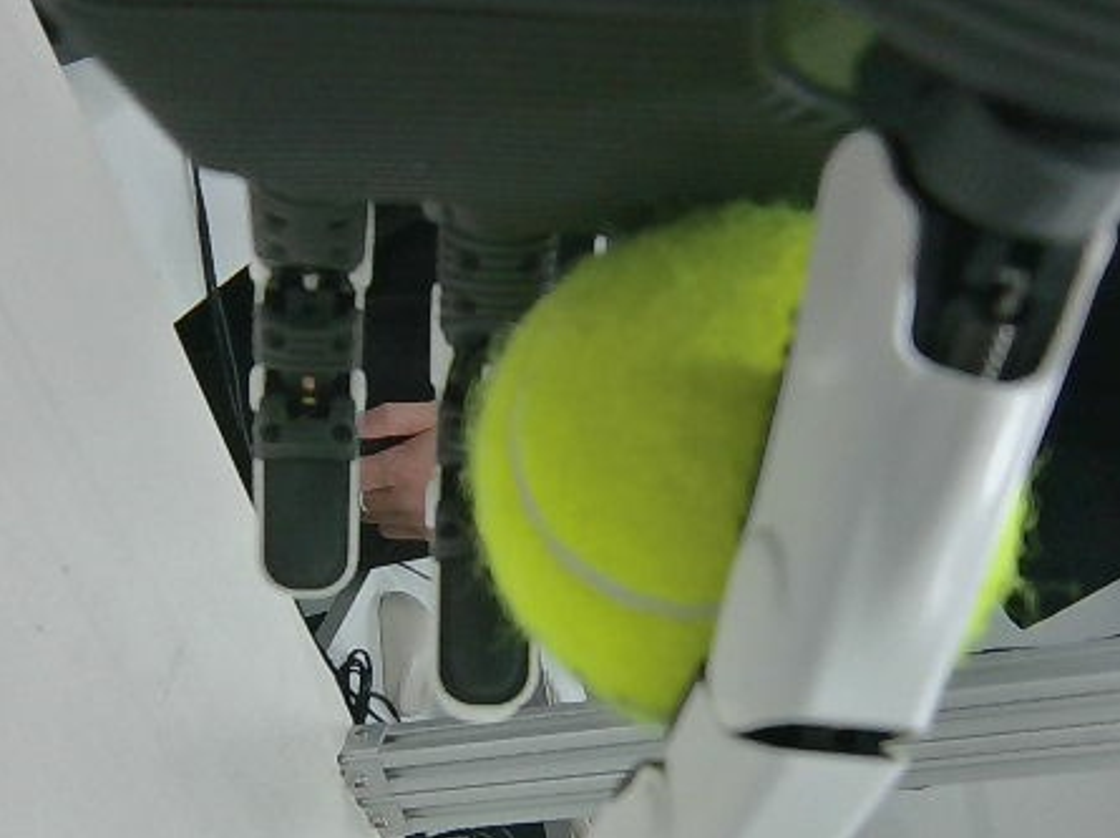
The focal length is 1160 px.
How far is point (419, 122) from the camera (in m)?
0.089
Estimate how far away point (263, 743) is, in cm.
60.8
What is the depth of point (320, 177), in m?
0.096
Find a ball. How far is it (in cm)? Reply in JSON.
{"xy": [680, 456], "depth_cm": 10.1}
